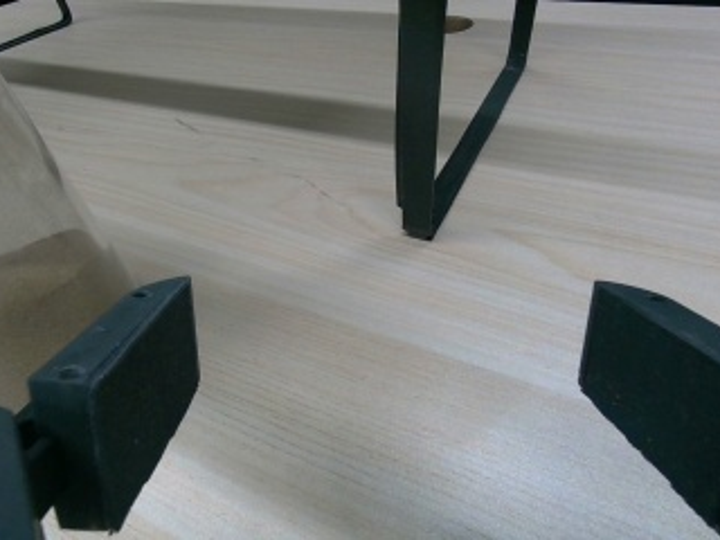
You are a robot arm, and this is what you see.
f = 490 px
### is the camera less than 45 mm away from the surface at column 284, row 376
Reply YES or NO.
NO.

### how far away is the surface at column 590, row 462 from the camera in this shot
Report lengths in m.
Approx. 0.075 m.

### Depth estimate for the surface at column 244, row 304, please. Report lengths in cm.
Approx. 10.4 cm.

